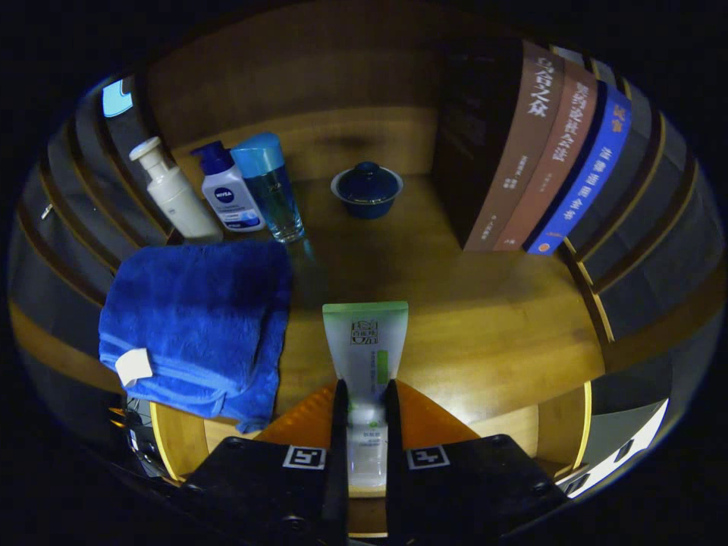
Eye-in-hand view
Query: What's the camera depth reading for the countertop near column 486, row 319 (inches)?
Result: About 8.1 in.
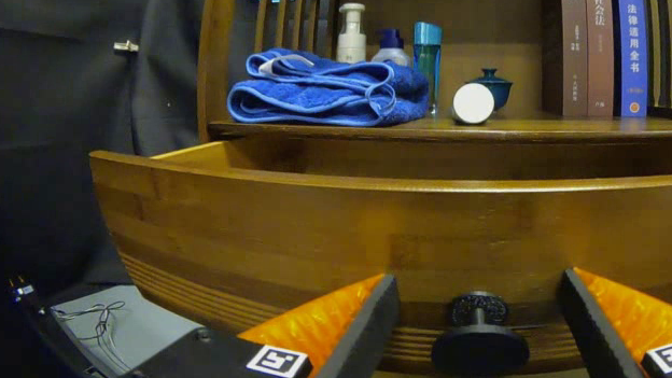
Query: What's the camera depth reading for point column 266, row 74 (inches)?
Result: About 13.1 in.
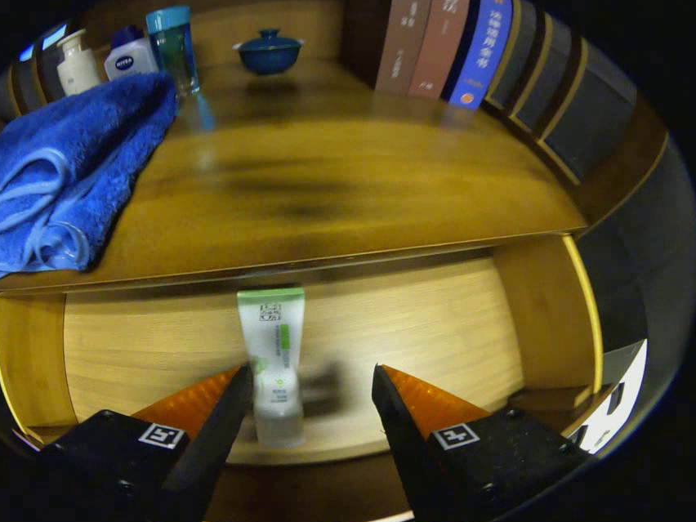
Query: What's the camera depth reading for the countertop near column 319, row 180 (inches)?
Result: About 5.3 in.
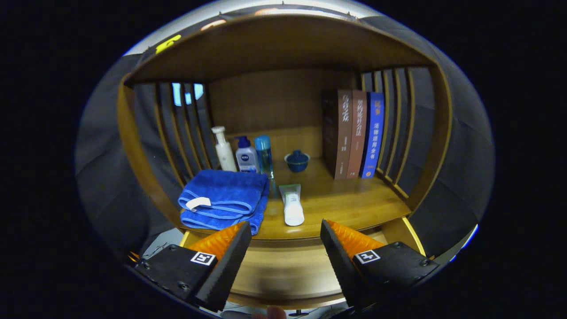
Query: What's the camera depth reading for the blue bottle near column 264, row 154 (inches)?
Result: About 14.6 in.
